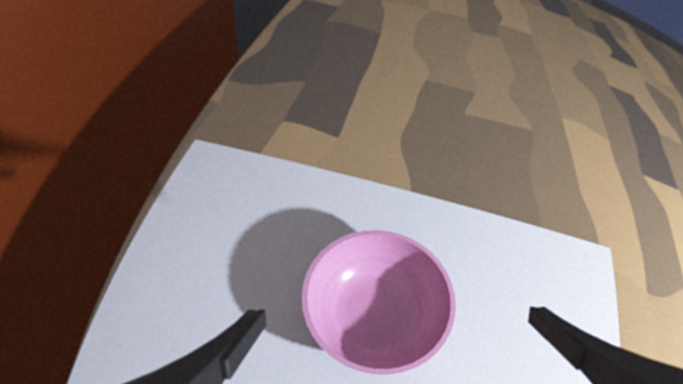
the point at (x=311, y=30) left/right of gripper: Left.
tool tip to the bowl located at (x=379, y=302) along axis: 100 millimeters.
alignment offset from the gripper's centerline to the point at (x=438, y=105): Right 56 millimeters / up 117 millimeters.
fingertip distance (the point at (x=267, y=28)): 400 millimeters.
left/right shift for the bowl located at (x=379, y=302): Left 5 millimeters.
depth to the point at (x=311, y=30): 394 millimeters.
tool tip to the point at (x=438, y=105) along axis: 239 millimeters.
